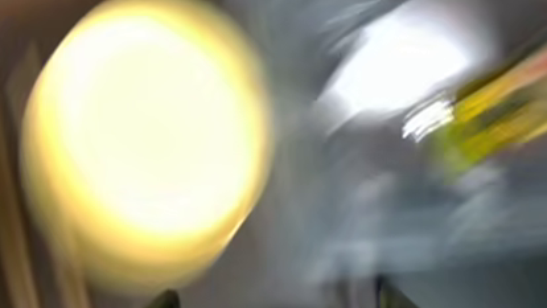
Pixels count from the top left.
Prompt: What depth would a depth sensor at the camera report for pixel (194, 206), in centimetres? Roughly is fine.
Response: Maybe 29 centimetres.

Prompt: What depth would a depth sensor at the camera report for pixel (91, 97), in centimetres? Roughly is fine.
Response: Maybe 31 centimetres.

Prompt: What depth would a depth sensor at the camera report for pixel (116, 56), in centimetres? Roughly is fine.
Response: Maybe 30 centimetres.

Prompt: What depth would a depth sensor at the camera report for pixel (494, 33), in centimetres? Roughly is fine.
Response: Maybe 22 centimetres.

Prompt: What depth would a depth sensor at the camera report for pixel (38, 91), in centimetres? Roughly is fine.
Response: Maybe 31 centimetres.

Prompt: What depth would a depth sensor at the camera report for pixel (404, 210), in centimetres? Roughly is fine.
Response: Maybe 25 centimetres.

